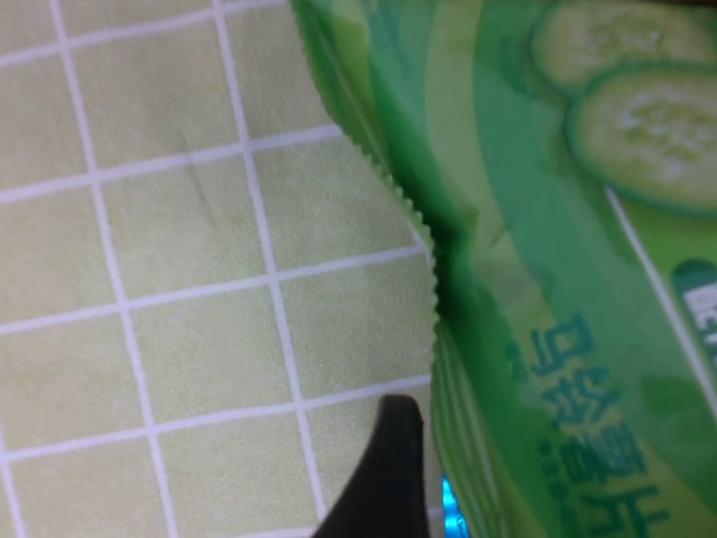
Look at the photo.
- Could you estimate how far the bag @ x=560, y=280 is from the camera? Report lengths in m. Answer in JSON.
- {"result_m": 0.098}
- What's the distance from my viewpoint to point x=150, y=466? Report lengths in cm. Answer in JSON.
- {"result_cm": 20.5}
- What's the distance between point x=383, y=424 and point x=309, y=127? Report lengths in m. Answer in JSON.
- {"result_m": 0.121}
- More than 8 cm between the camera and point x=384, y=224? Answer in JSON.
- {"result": true}
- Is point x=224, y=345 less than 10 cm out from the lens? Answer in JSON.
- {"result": false}
